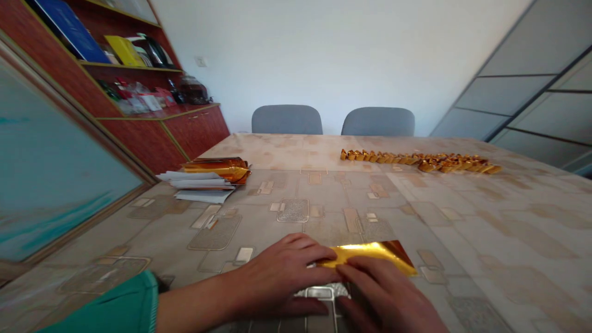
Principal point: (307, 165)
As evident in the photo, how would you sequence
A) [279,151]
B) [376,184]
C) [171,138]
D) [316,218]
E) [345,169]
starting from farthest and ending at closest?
[171,138], [279,151], [345,169], [376,184], [316,218]

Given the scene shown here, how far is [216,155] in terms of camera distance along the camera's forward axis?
0.544 meters

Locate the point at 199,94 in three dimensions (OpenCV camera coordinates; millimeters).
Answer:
(-1011, -880, 1368)

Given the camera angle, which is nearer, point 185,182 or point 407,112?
point 185,182

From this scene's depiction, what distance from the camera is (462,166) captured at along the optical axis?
49.1cm

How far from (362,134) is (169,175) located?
82.6 centimetres

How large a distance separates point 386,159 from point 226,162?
523 mm

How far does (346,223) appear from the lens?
29.7cm

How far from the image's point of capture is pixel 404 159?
1.683 ft

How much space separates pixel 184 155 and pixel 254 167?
1.090 meters

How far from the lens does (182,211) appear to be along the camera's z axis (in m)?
0.319

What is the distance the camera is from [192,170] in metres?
0.420

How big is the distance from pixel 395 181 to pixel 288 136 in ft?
1.789

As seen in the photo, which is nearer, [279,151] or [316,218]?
[316,218]

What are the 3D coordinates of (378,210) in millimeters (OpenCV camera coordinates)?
(162, 138, 332)

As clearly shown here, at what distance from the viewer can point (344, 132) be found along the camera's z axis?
0.835m

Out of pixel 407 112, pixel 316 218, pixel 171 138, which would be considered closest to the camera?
pixel 316 218

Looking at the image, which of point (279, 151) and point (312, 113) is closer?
point (279, 151)

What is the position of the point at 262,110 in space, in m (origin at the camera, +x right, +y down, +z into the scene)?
(-0.246, -0.399, 0.806)

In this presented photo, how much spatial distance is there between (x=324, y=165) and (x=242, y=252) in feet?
1.200

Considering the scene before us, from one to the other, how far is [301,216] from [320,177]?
0.166 metres

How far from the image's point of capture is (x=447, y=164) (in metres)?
0.486

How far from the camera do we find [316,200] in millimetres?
356
